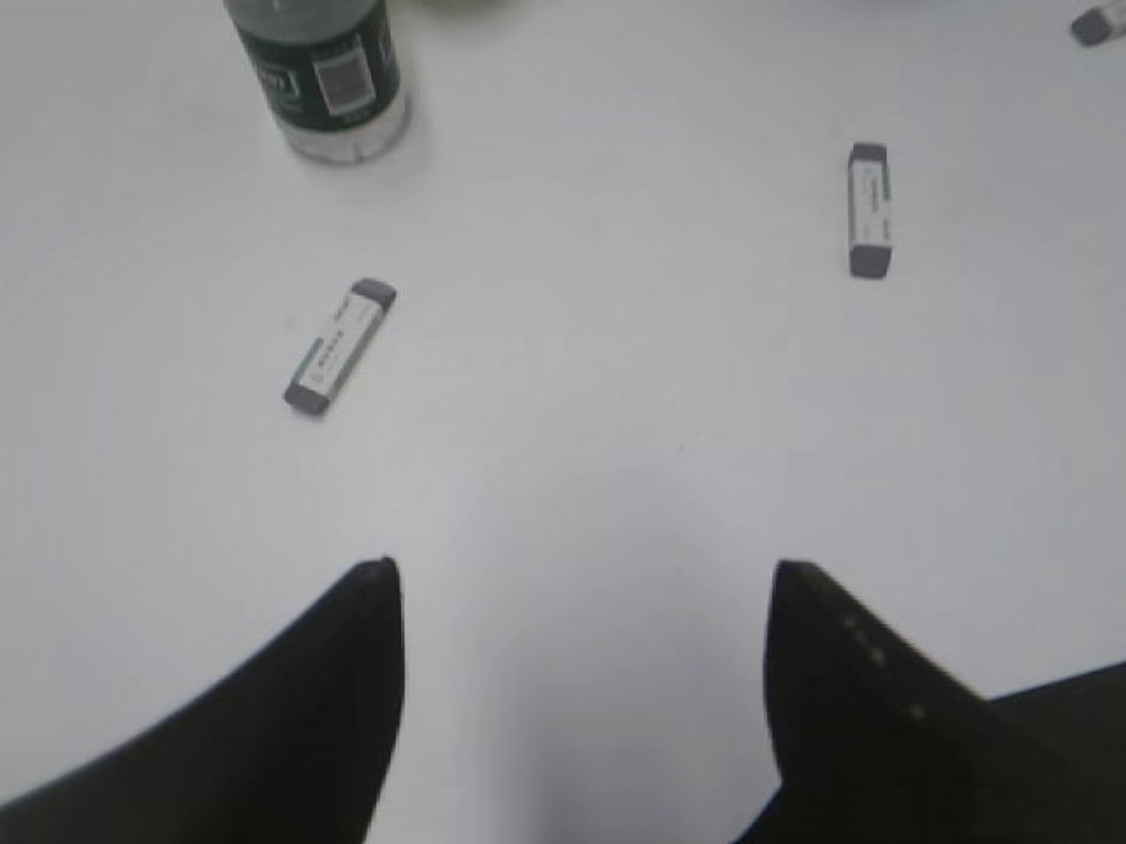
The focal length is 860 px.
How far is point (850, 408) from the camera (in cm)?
35.6
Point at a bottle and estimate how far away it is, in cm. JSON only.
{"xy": [322, 53], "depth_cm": 33.2}
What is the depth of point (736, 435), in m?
0.350
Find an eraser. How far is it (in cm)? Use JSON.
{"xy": [322, 373], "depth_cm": 34.4}
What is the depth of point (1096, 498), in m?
0.344
